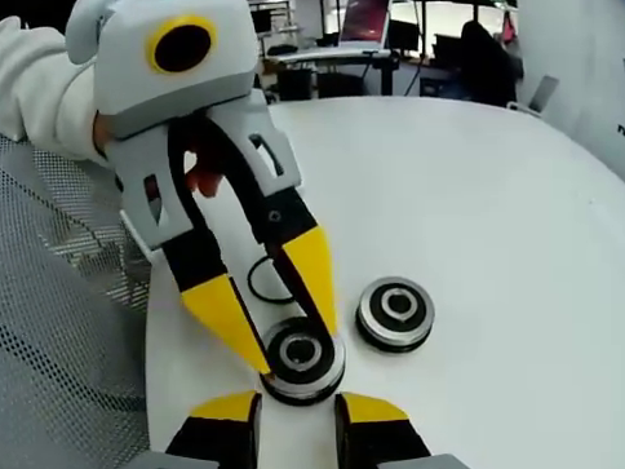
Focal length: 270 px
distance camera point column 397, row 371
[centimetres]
12.5 centimetres
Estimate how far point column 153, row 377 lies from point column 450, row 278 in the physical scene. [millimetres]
200 millimetres
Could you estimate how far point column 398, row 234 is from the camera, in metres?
0.204 metres
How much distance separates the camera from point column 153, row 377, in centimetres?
12.1 centimetres
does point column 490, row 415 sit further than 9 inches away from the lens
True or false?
false
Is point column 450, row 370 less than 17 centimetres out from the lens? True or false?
true
